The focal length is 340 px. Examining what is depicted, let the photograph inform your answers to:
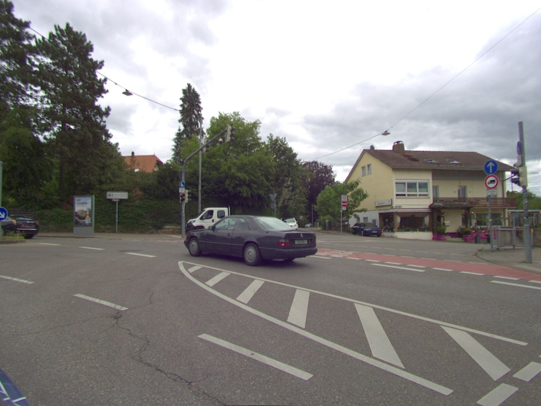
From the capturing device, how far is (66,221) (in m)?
25.2

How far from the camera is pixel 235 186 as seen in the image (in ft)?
95.2

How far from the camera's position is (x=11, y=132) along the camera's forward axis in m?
20.9

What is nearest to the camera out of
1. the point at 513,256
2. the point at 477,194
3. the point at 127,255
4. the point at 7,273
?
the point at 7,273

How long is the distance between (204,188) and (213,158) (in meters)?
3.34

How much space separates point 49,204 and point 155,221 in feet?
26.0

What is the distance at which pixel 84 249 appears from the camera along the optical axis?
12.8 metres

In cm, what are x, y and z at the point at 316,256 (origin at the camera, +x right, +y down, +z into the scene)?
(112, 126, 820)

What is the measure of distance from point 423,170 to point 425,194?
2551mm

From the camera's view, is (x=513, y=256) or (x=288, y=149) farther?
(x=288, y=149)

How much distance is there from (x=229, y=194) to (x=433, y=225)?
2184 cm

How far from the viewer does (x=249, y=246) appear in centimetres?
901

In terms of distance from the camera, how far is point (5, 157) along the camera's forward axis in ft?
70.5

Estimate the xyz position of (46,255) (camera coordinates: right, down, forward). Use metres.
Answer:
(-7.31, 1.67, 10.79)

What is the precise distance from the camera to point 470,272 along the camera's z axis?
8.48 meters

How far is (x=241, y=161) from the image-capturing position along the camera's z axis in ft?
94.8

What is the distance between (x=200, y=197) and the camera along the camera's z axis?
28.5m

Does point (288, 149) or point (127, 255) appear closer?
point (127, 255)

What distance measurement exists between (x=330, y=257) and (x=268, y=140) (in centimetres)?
3512

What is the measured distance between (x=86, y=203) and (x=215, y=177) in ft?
34.1

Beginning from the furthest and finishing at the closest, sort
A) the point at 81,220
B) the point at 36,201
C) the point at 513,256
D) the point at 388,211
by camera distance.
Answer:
the point at 388,211, the point at 36,201, the point at 81,220, the point at 513,256

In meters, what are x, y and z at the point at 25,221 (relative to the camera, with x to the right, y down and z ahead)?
(-12.84, 0.96, 17.26)

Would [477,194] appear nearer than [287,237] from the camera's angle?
No
